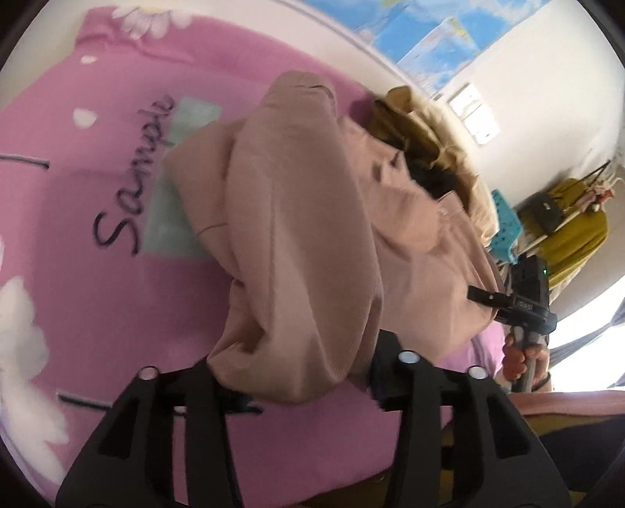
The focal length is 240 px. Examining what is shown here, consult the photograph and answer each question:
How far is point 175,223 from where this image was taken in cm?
13.7

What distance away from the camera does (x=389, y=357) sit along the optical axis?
0.262 ft

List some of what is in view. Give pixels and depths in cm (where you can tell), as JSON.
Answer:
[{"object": "beige garment", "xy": [296, 242], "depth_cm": 8.5}, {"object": "pink bedsheet", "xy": [97, 305]}]

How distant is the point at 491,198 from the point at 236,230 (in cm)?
58.4

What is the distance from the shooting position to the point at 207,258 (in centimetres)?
14.1

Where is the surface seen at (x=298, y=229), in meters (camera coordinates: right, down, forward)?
(-0.005, -0.009, 0.087)

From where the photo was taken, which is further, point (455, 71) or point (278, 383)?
point (455, 71)

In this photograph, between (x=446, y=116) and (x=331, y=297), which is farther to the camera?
(x=446, y=116)

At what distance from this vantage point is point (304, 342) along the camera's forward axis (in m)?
0.074

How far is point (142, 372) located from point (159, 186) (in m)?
0.127

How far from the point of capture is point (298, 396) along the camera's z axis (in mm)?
73

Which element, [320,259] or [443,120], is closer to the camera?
[320,259]

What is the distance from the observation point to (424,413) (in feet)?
0.164

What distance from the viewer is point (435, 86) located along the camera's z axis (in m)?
0.391

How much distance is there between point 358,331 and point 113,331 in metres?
0.118

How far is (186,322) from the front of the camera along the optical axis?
0.378ft

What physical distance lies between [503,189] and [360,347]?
44.35 inches

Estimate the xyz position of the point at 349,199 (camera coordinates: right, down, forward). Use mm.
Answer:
(14, -21, 90)
